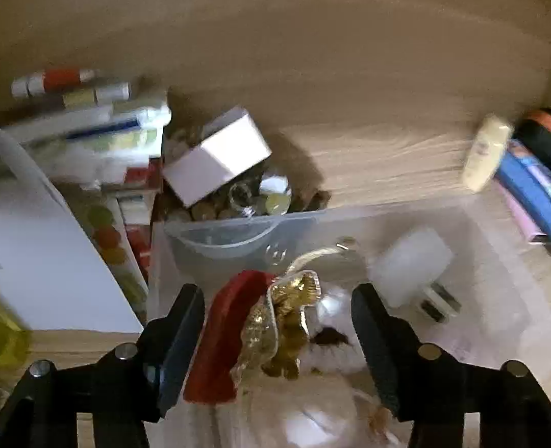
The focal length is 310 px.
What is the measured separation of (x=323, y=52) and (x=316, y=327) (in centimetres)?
21.6

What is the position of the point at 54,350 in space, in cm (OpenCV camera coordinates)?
(-18.1, 10.6, 19.7)

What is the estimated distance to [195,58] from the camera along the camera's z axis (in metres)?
0.216

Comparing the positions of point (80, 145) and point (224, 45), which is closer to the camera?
point (80, 145)

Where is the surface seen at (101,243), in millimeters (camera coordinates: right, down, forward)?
(-113, 14, 182)

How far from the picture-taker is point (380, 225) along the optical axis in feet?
0.757

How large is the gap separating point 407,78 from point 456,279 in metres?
0.204

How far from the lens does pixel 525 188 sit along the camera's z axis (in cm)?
28.5

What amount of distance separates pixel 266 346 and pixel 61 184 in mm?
124

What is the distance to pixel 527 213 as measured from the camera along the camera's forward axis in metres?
0.291

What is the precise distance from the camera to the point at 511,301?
242mm

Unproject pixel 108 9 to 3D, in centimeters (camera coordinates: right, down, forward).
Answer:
(-12.3, -15.5, 16.6)

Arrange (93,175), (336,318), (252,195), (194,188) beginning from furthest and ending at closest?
(252,195) → (194,188) → (336,318) → (93,175)

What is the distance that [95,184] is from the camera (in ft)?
0.435

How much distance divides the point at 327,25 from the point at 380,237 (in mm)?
180

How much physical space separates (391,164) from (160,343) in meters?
0.332

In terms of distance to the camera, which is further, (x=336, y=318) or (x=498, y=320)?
(x=498, y=320)

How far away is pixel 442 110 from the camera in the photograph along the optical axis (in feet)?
1.008

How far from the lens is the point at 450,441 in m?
0.047

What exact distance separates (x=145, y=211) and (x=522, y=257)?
0.379m

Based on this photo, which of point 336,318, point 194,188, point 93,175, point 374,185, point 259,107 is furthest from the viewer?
point 374,185

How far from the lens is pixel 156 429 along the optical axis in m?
0.111
